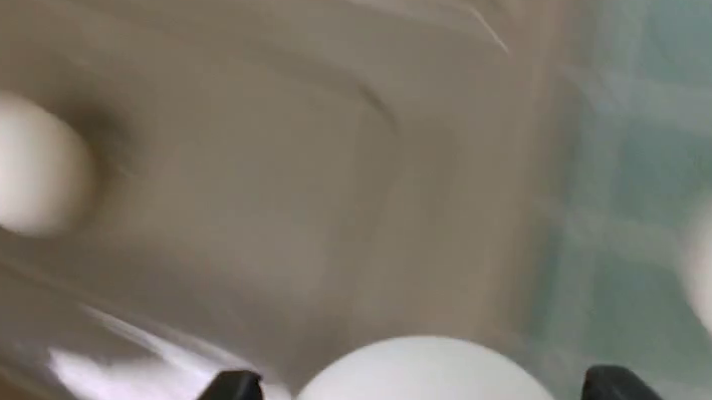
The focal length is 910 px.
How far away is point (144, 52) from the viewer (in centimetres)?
32.3

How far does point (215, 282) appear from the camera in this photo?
304mm

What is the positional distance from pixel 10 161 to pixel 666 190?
20.5 cm

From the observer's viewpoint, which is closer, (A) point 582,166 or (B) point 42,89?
(A) point 582,166

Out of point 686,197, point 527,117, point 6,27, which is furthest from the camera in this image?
point 6,27

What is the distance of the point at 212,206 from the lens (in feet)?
1.001

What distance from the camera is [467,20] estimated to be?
28.0 centimetres

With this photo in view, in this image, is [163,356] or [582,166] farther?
[163,356]

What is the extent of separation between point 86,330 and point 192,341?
1.59 inches

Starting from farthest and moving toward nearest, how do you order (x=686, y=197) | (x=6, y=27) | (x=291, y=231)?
(x=6, y=27), (x=291, y=231), (x=686, y=197)

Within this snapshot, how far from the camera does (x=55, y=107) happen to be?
33.0cm

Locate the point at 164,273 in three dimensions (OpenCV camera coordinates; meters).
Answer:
(-0.065, 0.025, 0.310)

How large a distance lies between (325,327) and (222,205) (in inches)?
2.11

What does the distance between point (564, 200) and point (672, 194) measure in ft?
0.100

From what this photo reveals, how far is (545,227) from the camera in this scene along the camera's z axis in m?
0.271

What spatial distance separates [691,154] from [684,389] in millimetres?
67

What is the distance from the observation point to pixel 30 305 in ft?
1.068

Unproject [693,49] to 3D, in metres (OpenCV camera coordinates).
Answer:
(0.098, -0.044, 0.261)

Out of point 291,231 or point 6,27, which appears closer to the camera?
point 291,231

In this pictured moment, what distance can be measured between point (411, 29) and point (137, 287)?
12.7 centimetres

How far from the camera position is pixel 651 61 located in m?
0.264

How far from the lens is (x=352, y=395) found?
96mm

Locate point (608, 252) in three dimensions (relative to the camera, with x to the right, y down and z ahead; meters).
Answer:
(0.074, 0.015, 0.266)
